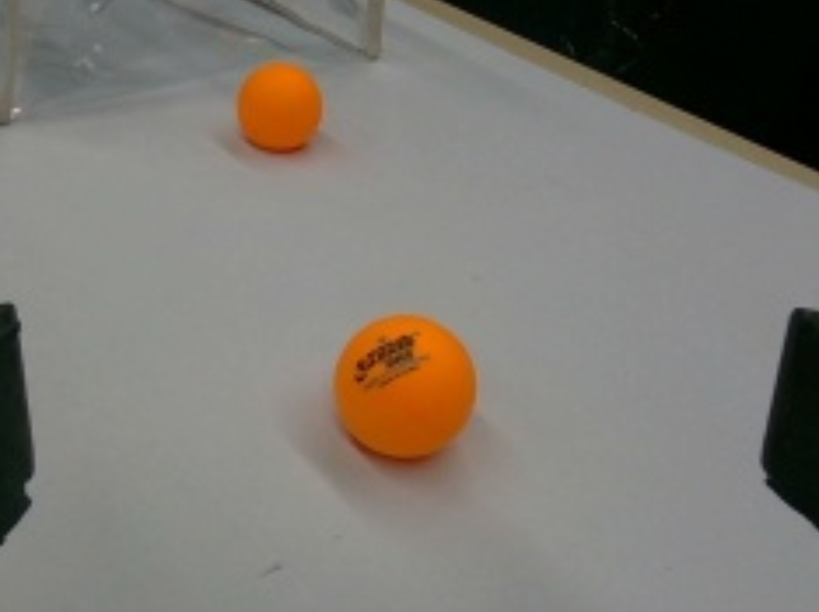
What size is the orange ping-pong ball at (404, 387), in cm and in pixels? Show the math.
Real size: about 3.7 cm
Endpoints: (404, 316), (404, 456)
Apparent size = 456 - 316 = 140 px
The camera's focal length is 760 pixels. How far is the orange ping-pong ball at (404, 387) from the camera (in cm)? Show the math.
Depth = focal length * real size / apparent size = 760 * 3.7 / 140 = 20.1 cm
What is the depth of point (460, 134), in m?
0.404
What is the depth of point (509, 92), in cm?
46.5
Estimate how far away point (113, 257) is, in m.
0.275
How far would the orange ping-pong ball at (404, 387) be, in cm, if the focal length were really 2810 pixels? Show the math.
Depth = focal length * real size / apparent size = 2810 * 3.7 / 140 = 74.3 cm
